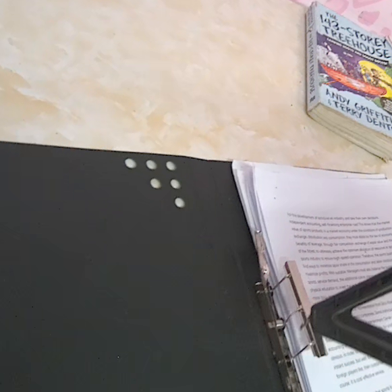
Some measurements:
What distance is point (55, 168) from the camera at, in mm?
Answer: 319 mm.
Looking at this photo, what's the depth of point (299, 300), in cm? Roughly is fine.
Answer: 32 cm.
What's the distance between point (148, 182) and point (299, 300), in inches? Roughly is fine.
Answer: 5 in.
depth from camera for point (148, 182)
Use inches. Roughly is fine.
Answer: 14 in.
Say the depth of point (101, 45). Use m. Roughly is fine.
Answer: 0.40 m.
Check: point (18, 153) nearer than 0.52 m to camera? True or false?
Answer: True.
